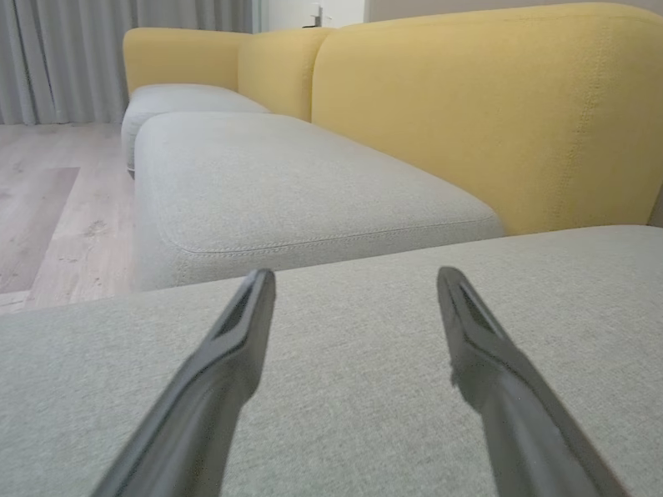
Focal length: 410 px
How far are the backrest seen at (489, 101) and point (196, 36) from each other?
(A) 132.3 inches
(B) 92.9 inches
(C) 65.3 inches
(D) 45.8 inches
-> (B)
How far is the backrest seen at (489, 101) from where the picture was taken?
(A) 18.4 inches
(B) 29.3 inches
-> (B)
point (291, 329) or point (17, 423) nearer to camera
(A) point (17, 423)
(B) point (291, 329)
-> (A)
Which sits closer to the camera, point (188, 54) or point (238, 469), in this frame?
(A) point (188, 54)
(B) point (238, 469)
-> (B)
